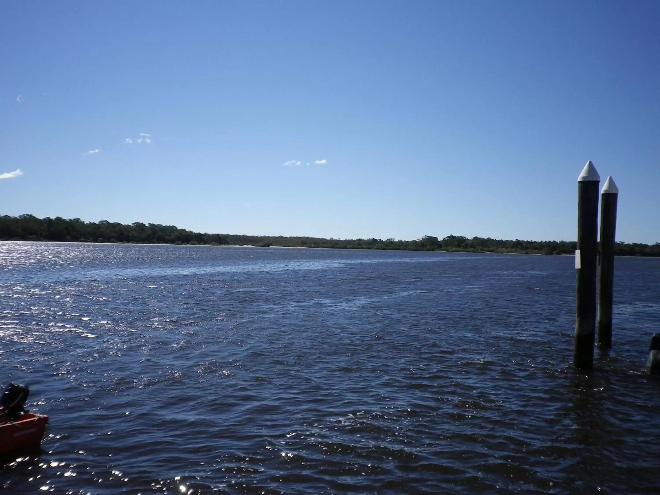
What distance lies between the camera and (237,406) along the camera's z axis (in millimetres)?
10836

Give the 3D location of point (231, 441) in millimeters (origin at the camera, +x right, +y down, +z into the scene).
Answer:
(-1771, 3492, 8984)

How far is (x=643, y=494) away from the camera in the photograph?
7.32m

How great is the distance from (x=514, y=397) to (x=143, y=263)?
74.4 m

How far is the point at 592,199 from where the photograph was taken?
13.3m

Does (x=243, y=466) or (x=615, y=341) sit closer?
(x=243, y=466)

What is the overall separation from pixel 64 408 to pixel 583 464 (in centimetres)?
1022

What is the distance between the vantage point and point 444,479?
7672mm

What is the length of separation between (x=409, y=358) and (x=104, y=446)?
366 inches

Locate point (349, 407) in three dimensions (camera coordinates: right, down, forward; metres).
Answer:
(0.43, 3.47, 10.79)

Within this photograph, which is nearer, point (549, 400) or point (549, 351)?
point (549, 400)

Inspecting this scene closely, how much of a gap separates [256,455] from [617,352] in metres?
14.0

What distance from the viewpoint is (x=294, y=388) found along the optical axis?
40.1 ft

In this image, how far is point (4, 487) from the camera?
24.3 feet

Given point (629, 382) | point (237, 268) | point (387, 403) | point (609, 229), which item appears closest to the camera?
point (387, 403)

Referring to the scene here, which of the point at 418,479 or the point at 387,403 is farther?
the point at 387,403

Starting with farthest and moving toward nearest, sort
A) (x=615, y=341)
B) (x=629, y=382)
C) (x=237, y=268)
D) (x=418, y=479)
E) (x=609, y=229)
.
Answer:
(x=237, y=268) → (x=615, y=341) → (x=609, y=229) → (x=629, y=382) → (x=418, y=479)

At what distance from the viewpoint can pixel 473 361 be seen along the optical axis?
49.9 ft

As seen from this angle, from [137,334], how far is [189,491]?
42.7 feet

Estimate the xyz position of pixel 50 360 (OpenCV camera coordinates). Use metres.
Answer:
(-8.29, 3.34, 14.80)

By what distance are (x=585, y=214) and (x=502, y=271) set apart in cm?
6457

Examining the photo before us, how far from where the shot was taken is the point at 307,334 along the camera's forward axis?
63.8 ft

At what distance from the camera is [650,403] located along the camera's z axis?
38.3ft
